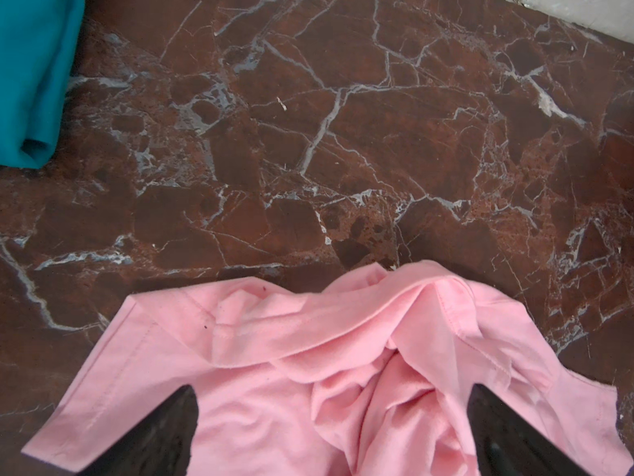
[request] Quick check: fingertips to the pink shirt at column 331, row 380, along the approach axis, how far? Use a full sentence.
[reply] Counting only the direction the gripper points, the pink shirt at column 331, row 380 is ahead of the jaw tips by 6.5 cm.
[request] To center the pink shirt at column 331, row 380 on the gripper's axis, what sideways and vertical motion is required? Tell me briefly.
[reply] Shift 0.2 cm right and 7.2 cm down.
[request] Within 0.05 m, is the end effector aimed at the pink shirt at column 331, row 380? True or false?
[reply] false
